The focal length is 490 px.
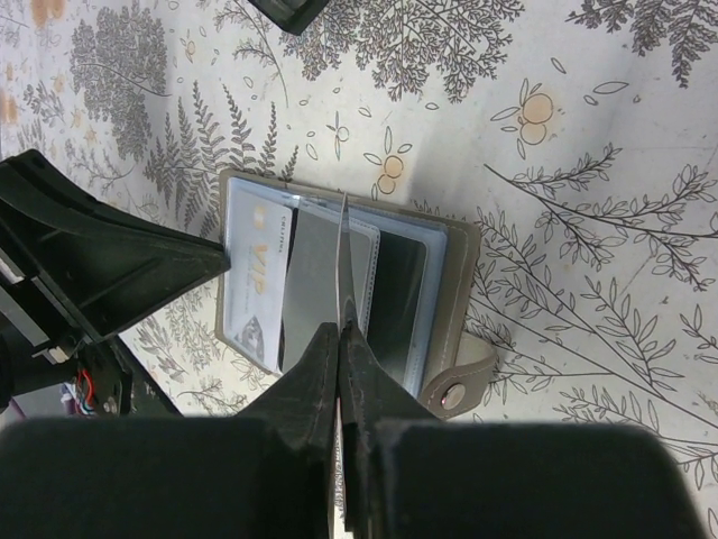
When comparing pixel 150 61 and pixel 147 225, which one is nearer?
pixel 147 225

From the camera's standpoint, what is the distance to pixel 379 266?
0.638 ft

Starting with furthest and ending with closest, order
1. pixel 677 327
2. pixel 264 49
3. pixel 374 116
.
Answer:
pixel 264 49, pixel 374 116, pixel 677 327

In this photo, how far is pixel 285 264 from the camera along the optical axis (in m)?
0.23

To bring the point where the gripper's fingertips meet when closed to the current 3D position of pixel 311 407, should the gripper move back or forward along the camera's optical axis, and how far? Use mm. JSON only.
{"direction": "back", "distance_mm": 67}

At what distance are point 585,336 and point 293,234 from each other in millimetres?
128

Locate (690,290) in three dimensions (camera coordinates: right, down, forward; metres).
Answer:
(0.096, 0.006, 0.142)

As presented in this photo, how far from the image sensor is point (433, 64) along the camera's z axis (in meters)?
0.18

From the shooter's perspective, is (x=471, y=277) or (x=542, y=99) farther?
(x=471, y=277)

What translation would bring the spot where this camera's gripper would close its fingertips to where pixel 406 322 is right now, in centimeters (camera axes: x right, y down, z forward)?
(2.4, 0.1, 4.2)

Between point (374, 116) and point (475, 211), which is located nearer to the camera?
point (475, 211)

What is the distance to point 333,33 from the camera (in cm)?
21.3

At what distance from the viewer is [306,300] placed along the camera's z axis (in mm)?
224

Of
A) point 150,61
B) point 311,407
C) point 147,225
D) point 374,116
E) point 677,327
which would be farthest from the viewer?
point 150,61

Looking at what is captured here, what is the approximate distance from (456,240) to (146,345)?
0.28 metres

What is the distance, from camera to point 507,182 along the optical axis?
0.17 m

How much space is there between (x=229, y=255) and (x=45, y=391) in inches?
17.01

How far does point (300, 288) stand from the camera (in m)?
0.23

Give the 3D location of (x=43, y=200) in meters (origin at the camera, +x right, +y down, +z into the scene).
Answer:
(-0.155, -0.034, 0.231)

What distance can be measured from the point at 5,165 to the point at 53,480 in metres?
0.26

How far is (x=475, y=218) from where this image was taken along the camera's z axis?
182mm

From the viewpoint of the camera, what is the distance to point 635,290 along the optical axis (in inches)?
5.97

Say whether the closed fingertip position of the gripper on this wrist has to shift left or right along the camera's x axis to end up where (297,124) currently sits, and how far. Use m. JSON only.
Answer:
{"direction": "left", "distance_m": 0.024}

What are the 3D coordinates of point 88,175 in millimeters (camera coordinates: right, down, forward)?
(-228, -79, 398)

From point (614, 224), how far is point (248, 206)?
0.16 metres

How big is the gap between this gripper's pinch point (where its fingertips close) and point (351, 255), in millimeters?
59

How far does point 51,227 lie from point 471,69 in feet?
0.67
